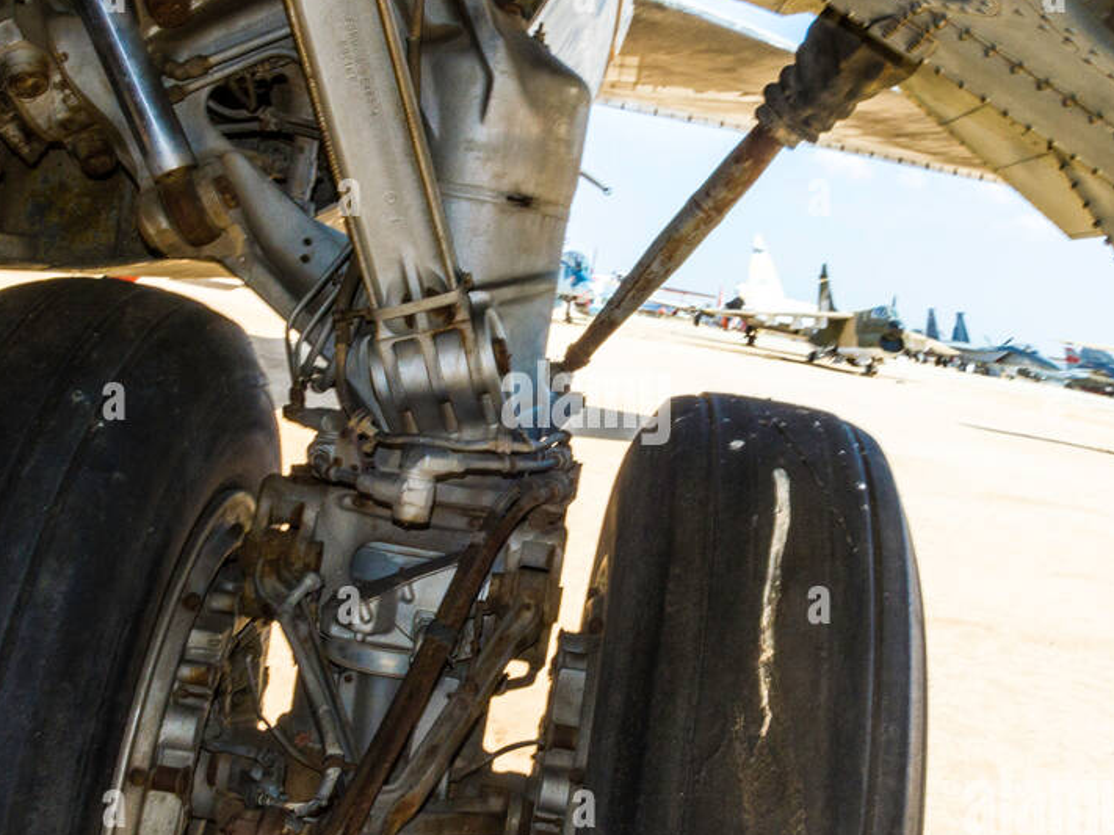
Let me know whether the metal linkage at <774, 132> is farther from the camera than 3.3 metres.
No.
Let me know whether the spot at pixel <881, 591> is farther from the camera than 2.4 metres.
No.
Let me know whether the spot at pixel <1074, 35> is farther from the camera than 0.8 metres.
Yes.
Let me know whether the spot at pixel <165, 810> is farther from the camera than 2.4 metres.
No.
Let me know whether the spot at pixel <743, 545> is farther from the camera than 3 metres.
No.
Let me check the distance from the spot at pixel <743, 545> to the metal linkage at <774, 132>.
About 64.3 centimetres, straight-line.
